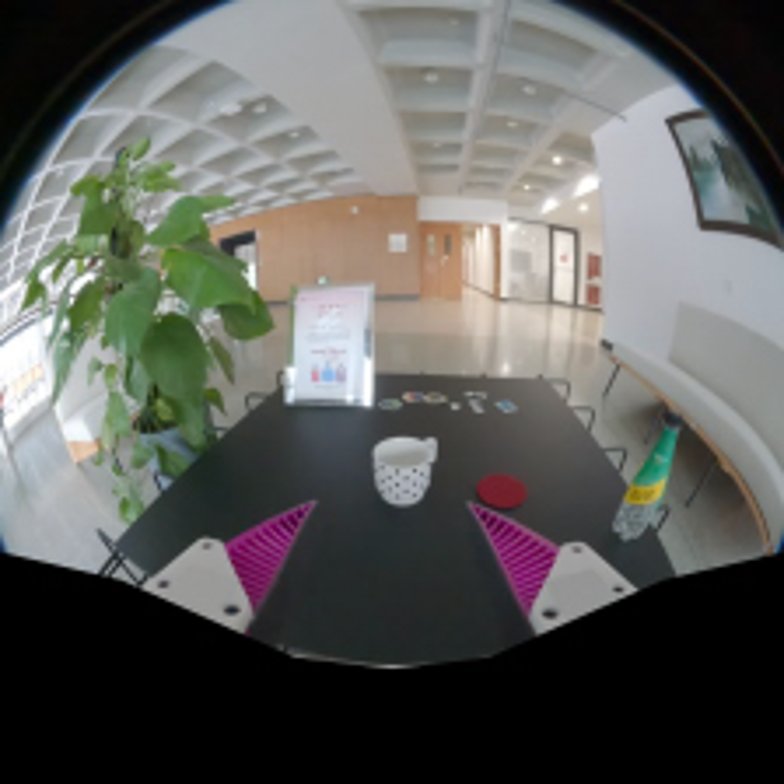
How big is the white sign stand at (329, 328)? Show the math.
Actual span: about 30.9 cm
Opposite edges: (329, 288), (329, 400)
Apparent span = 400 - 288 = 112 px
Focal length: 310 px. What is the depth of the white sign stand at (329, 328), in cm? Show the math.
Depth = focal length * actual span / apparent span = 310 * 30.9 / 112 = 85.5 cm
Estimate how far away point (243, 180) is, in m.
4.37
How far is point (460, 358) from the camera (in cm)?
307.6
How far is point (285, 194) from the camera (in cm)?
566.3
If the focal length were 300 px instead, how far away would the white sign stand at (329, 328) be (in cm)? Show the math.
Depth = focal length * actual span / apparent span = 300 * 30.9 / 112 = 82.8 cm
